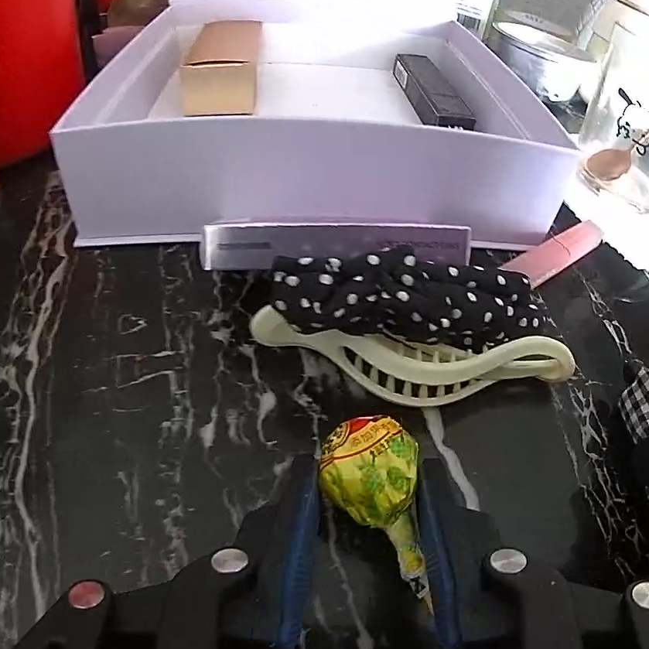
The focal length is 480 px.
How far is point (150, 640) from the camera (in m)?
0.064
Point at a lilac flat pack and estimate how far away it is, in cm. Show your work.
Location: (333, 245)
Edges: (200, 247), (471, 245)
Size in pixels = √((471 - 200)² + (247 - 245)²) = 271 px
Real size ≈ 9.0 cm
Distance = focal length · real size / size in pixels = 480 · 9.0 / 271 = 15.9 cm
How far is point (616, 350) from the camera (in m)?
0.190
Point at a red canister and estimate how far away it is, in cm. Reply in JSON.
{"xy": [5, 49], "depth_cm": 16.0}
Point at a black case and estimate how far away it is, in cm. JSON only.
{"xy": [434, 90], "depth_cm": 27.6}
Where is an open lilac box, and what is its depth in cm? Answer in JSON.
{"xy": [304, 172], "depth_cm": 17.4}
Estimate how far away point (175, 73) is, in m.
0.298
